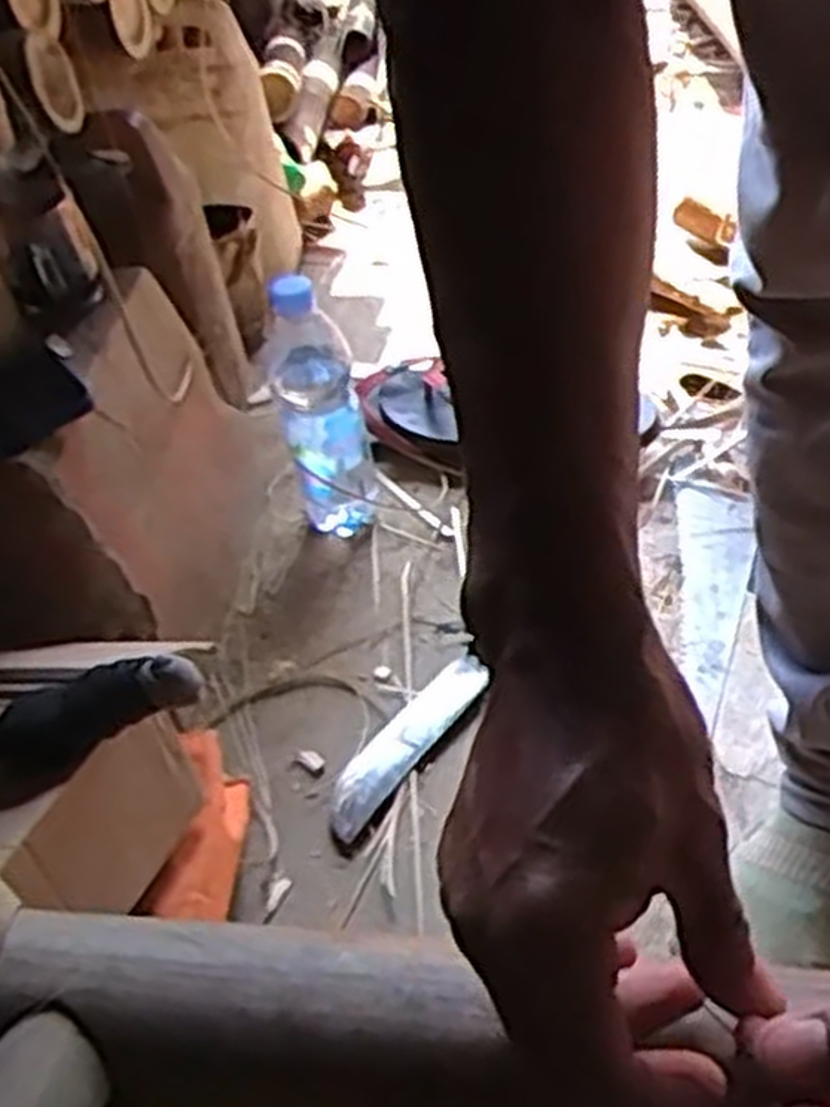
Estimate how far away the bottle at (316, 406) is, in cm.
98.1
